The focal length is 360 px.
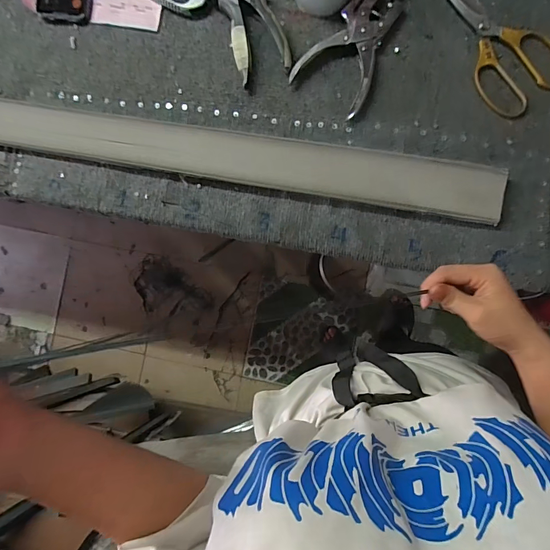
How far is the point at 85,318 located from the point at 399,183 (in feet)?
4.656

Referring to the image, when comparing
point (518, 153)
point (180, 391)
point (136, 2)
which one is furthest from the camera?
point (180, 391)

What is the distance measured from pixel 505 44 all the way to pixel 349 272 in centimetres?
92.0

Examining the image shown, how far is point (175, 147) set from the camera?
505 millimetres

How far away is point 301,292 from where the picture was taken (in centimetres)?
136.0

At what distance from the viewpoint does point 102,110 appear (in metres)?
0.535

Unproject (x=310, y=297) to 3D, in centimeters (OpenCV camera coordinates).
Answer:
(14.2, 9.0, 135.1)

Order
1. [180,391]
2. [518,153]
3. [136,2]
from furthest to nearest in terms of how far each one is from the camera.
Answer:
[180,391], [136,2], [518,153]

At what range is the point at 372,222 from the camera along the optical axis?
17.91 inches

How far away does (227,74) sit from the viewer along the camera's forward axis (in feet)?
1.667

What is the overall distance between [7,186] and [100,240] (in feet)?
3.312

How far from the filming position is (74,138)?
536 mm

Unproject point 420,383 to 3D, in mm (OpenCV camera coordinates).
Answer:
(162, 121, 379)

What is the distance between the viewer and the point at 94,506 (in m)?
0.267

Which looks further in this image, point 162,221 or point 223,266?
point 223,266

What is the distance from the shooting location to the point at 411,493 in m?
0.211

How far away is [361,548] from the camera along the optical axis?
16.9cm

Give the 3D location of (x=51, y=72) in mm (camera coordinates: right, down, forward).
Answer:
(-301, -274, 550)

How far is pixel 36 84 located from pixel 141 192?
0.696ft

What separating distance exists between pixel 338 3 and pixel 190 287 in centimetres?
112.5

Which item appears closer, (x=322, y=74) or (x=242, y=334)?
(x=322, y=74)

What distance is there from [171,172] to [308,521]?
1.460 ft

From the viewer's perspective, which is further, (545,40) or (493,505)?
(545,40)
